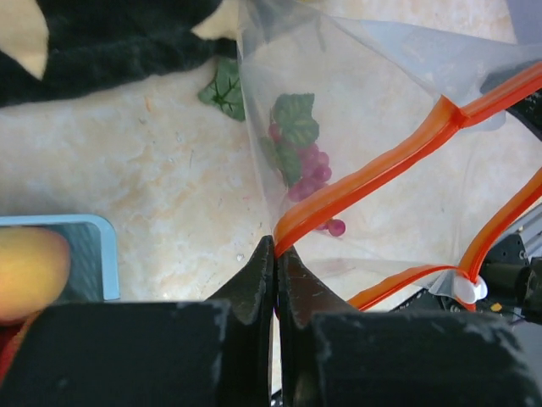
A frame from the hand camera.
How far are the tips of the gripper jaws from the green leaf at (x=223, y=93) in mm?
Looks like 261 millimetres.
Determine whether the yellow fruit at (x=35, y=253) is within 83 millimetres of the end-effector fingertips.
Nope
